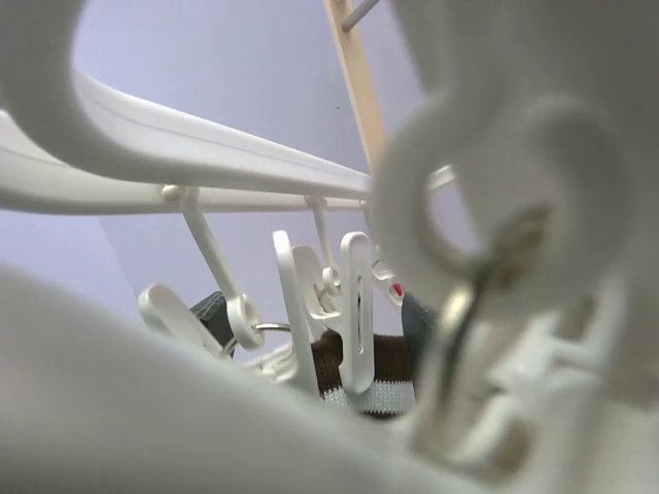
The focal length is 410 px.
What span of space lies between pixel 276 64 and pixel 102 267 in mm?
540

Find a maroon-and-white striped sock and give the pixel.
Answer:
(390, 395)

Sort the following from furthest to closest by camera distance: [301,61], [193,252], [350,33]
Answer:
[193,252]
[301,61]
[350,33]

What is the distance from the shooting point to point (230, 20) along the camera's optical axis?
0.535 meters

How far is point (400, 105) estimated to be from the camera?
0.465 metres

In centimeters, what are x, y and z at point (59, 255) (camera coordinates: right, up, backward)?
(-49.7, -1.0, -72.5)

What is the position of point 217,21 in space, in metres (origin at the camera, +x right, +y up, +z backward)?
(-0.156, 0.311, -0.543)

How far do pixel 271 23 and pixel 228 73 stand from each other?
9.6cm

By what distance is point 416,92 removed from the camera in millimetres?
453

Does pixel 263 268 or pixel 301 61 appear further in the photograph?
pixel 263 268

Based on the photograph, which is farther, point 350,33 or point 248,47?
point 248,47

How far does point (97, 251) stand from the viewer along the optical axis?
78.8 cm

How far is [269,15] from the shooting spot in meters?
0.510

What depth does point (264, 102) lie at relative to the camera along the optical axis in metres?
0.556

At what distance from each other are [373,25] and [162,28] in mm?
334

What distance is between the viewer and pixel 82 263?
76.0cm

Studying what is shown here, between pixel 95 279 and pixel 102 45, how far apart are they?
418 millimetres

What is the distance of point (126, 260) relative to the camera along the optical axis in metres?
0.816
